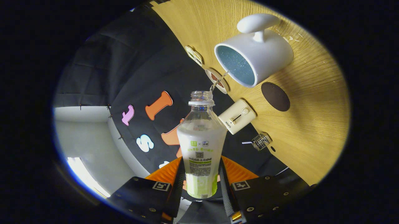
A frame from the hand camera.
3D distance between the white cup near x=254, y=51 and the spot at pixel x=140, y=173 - 243.8 centimeters
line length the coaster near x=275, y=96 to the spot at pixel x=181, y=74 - 73.5 centimeters
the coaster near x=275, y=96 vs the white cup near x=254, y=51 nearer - the white cup
